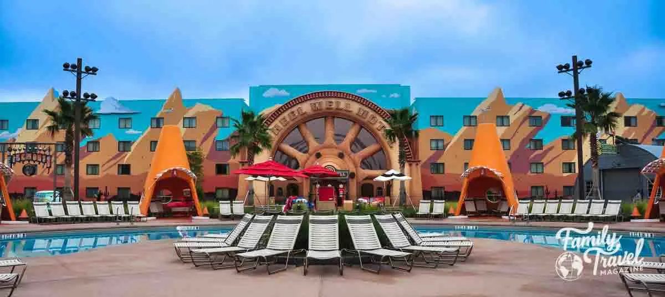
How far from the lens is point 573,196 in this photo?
131 ft

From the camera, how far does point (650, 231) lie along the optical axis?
17234 mm

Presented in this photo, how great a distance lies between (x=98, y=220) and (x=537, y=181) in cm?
3268

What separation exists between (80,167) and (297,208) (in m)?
36.8

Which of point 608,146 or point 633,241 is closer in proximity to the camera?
point 633,241

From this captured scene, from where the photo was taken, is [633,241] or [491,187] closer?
[633,241]

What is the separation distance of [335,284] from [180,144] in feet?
71.1

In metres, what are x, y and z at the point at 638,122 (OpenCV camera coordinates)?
(25.83, -2.23, 42.69)

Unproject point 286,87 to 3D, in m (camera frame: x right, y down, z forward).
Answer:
(-3.77, -4.95, 41.19)

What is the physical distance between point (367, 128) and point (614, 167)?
17791 millimetres

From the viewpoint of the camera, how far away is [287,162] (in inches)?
1732

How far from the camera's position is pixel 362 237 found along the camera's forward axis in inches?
397

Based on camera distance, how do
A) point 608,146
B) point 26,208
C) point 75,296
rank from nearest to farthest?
point 75,296, point 26,208, point 608,146

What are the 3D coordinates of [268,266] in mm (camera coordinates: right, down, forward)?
(-1232, 2277, 9719)

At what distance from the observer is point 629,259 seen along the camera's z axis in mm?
9102

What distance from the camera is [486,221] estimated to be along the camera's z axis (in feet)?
77.7

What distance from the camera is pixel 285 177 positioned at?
3334 centimetres

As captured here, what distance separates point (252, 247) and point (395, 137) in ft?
85.3

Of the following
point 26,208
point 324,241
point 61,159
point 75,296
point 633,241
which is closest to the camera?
point 75,296

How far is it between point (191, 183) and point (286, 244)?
1848 cm

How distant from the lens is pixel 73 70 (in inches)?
976

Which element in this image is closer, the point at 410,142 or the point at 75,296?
the point at 75,296

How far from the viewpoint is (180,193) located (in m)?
30.0
